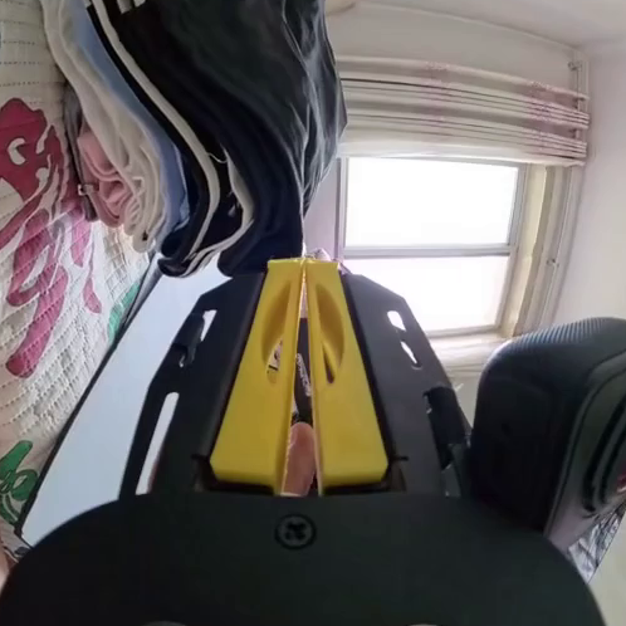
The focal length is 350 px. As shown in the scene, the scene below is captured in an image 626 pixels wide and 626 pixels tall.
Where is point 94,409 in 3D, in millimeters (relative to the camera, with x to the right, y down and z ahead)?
(-237, 114, 342)

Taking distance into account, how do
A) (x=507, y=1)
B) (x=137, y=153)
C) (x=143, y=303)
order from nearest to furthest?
(x=137, y=153)
(x=143, y=303)
(x=507, y=1)

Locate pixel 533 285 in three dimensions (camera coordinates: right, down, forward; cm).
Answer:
(221.2, -20.2, 315.0)

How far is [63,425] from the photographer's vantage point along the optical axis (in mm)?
290

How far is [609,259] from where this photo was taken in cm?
241.0

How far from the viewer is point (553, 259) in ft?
9.785

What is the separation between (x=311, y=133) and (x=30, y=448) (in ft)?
1.276

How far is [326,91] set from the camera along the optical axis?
45.2 centimetres

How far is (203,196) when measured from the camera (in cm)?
25.4

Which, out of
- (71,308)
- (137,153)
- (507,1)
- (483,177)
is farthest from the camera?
(483,177)

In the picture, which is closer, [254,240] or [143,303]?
[254,240]

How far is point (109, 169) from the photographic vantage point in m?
0.294

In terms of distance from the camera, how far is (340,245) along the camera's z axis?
9.324 ft

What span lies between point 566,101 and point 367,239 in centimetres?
221.7

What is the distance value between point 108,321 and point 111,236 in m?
0.121

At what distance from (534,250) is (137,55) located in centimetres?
360.6

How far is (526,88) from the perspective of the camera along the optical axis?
2143mm

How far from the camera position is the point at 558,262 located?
295.1 cm

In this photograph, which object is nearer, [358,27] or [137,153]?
[137,153]

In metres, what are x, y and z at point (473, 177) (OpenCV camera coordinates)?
(1.453, -1.165, 2.815)

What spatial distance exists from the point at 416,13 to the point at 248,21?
8.709 feet

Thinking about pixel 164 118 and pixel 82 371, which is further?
pixel 82 371

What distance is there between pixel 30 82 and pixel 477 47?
9.835ft
